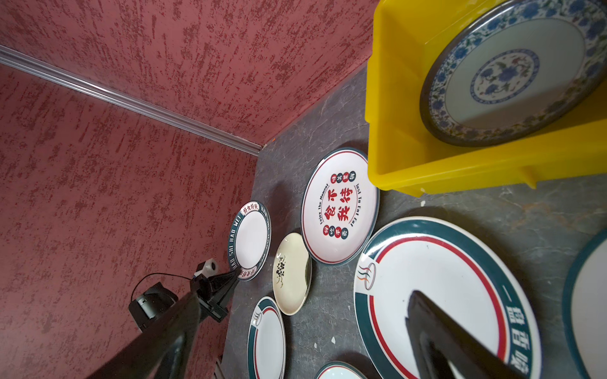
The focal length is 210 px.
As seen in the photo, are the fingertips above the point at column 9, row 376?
Yes
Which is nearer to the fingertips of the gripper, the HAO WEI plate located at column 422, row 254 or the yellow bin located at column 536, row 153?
The yellow bin
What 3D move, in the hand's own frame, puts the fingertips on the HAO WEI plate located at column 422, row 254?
0.147 m to the right, 0.094 m down, 0.125 m forward
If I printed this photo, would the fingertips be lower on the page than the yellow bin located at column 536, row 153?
Yes
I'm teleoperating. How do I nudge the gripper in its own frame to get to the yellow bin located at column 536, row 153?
0.139 m to the right, 0.047 m up, 0.054 m forward
